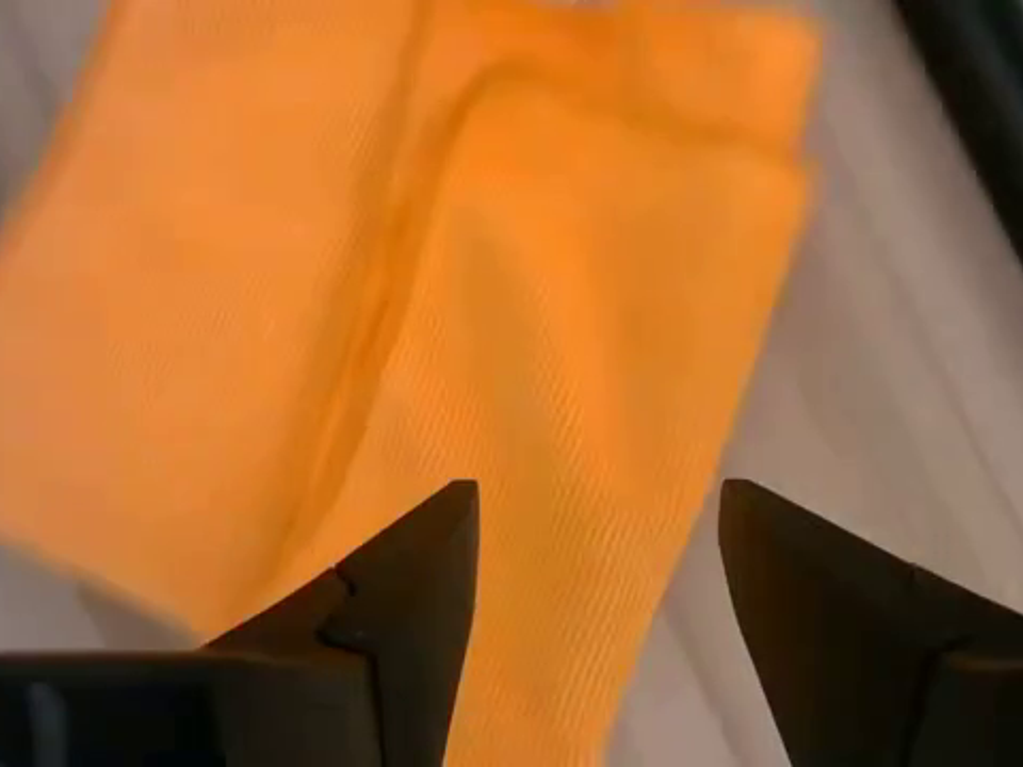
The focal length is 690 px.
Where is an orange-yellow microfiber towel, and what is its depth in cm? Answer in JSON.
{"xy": [382, 265], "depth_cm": 17.6}
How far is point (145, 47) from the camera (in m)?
0.181
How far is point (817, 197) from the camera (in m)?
0.192
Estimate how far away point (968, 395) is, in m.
0.189
